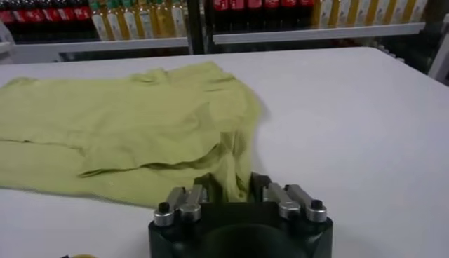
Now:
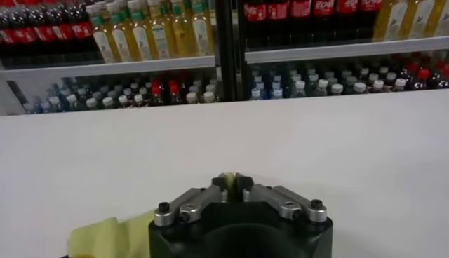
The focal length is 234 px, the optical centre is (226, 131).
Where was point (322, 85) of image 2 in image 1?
hidden
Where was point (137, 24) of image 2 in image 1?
[127, 10]
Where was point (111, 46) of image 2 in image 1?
[106, 27]
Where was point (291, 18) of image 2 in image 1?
[247, 9]
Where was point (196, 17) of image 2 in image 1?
[174, 6]
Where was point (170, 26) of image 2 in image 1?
[154, 12]
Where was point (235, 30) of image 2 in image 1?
[202, 18]
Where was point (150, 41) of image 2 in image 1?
[138, 23]
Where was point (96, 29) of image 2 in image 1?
[94, 12]
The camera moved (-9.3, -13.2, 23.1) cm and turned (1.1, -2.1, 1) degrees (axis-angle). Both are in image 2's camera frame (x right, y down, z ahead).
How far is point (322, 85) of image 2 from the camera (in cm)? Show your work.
Same point in image 1: hidden, so can't triangulate
Depth ~ 84.5 cm
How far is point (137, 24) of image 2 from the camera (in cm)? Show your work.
Same point in image 1: (127, 10)
Lens distortion: small
Without the rotation = (127, 10) rotated by (-1.1, 2.1, -1) degrees = (136, 19)
Disparity in y = 19 - 24 = -5 px, too small to triangulate
Depth ~ 79.8 cm
